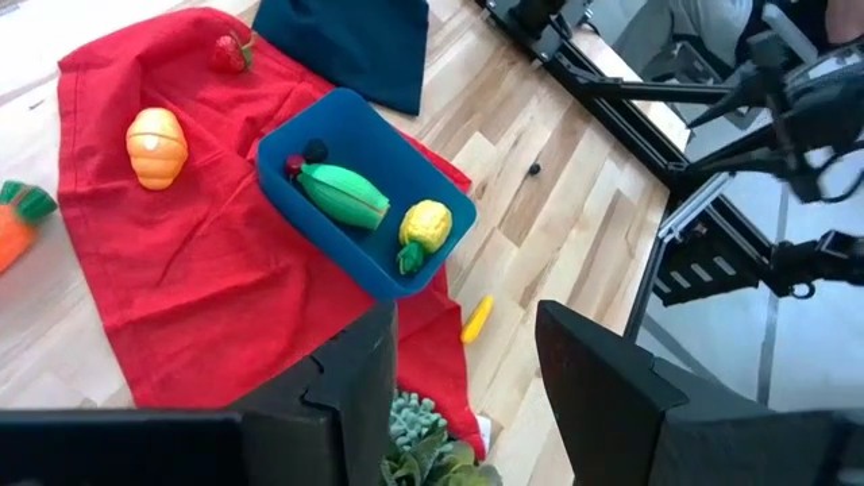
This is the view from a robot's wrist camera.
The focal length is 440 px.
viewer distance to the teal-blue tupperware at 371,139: 45.2 centimeters
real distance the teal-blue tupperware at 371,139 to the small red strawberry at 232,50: 16.0 centimeters
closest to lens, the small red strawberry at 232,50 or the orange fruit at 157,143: The orange fruit
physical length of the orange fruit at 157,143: 6.8 centimeters
